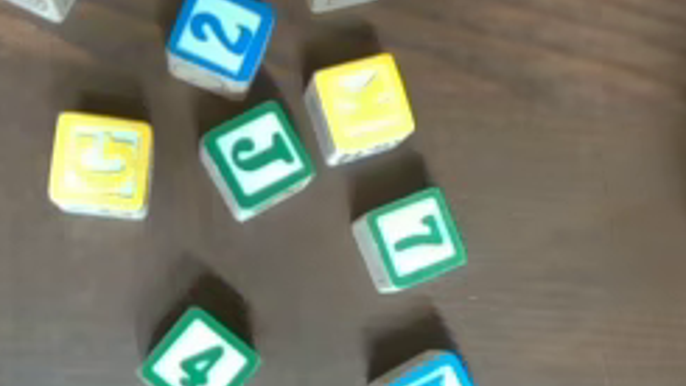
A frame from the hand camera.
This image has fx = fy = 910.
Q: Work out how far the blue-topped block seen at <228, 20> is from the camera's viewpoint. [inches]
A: 12.4 in.
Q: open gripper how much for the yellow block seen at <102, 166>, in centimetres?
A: 3.0 cm.
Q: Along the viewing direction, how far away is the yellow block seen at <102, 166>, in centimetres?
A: 30.2 cm.
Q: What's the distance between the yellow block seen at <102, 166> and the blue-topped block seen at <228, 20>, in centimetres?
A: 6.6 cm.
